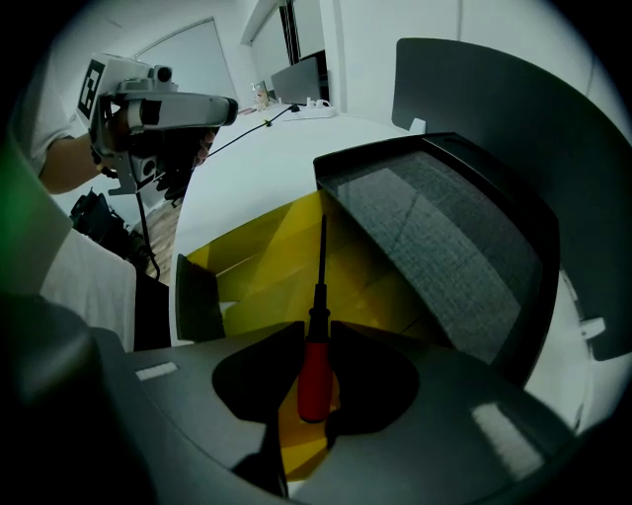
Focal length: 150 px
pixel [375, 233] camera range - 3.6 inches
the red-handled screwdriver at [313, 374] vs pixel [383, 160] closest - the red-handled screwdriver at [313, 374]
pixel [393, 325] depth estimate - 4.3 inches
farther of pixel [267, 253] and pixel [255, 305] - pixel [267, 253]
